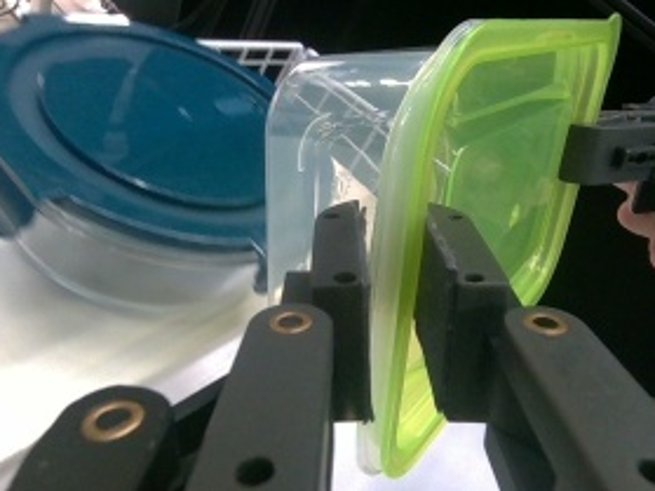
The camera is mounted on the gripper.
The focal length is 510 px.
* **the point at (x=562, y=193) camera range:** 8 in
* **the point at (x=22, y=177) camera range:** 6 in
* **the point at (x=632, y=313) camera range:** 42 in
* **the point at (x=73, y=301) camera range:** 9 in
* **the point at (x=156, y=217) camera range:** 7 in
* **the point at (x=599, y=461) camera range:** 2 in
